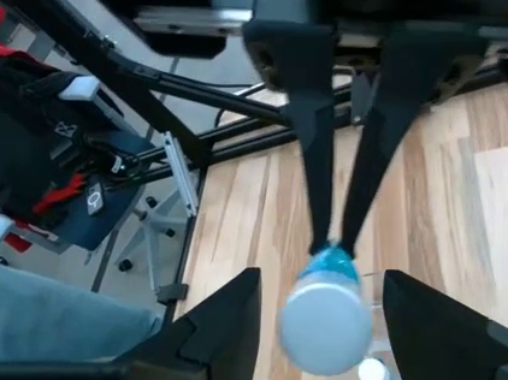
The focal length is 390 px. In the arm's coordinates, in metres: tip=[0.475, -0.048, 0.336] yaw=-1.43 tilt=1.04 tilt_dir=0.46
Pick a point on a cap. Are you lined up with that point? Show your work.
Cap: pixel (324, 324)
Spot straight below the gripper: (323, 283)
Gap right in the image ≈ 0.006 m
Gap up in the image ≈ -0.017 m
Image right, in the arm's axes = (cos(yaw), sin(yaw)) = (cos(-1.43), sin(-1.43)) = (0.140, -0.990)
Image up, in the arm's axes = (-sin(yaw), cos(yaw)) = (0.990, 0.140)
Move = gap right · image right + gap up · image up = 0.006 · (0.140, -0.990) + (-0.017) · (0.990, 0.140) = (-0.016, -0.008) m
Goal = tip + move = (0.475, -0.048) + (-0.016, -0.008) = (0.459, -0.056) m
Distance to move = √((-0.016)² + (-0.008)²) = 0.018 m
Lined up (within 0.02 m)? 0.018 < 0.02, so yes
